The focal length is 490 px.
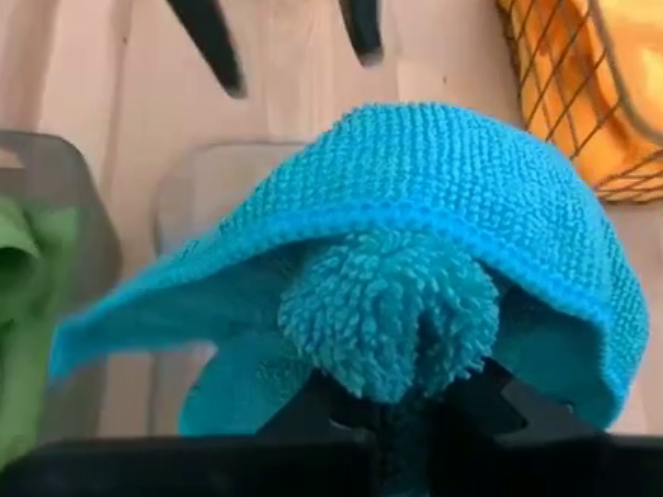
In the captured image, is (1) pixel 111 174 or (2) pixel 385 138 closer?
(2) pixel 385 138

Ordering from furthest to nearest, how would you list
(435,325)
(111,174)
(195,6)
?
(111,174)
(195,6)
(435,325)

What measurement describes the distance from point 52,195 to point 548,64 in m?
0.314

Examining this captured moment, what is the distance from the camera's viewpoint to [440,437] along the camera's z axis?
76 mm

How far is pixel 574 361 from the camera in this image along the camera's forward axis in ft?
0.279

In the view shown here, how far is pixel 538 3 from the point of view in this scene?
0.335 meters

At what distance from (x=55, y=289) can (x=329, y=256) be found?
19.6 cm

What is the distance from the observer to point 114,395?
0.263 meters

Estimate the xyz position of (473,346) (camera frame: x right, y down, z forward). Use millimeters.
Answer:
(20, 13, 66)

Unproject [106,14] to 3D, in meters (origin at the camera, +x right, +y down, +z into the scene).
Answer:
(-0.152, -0.159, 0.338)

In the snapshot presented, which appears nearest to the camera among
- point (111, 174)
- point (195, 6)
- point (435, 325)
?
point (435, 325)

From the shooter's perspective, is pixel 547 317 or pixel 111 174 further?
pixel 111 174

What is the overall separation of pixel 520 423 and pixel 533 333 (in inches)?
1.19

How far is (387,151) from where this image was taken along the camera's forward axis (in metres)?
0.073

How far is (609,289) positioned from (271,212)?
0.056m

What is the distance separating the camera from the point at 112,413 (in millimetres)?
261

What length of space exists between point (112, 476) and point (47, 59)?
35.8 centimetres

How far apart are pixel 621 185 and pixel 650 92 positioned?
61mm

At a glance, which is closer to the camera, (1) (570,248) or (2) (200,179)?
(1) (570,248)

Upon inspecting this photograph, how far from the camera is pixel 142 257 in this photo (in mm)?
289

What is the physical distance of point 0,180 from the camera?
23.1 cm

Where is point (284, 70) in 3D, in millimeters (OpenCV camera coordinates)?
(-32, -124, 343)

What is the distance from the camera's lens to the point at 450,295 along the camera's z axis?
6.3 centimetres
